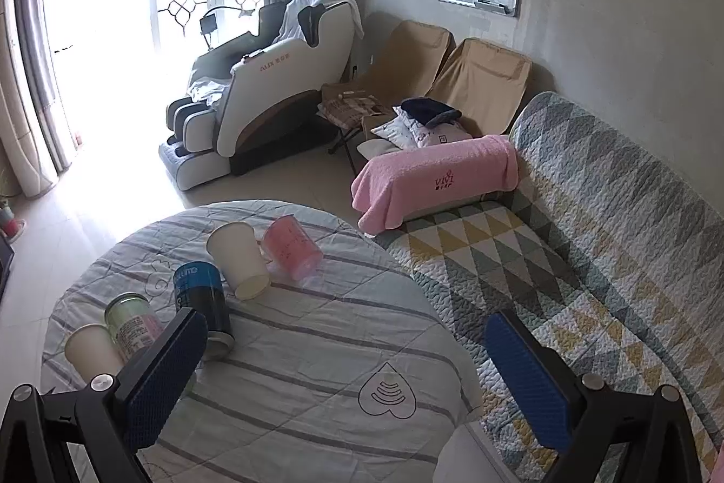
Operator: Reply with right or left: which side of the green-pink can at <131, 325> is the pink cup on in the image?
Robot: right
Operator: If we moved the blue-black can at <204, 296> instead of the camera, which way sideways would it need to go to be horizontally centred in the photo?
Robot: right
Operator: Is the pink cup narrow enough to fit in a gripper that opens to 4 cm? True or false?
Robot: false
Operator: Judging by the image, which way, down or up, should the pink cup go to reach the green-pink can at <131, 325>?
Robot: down
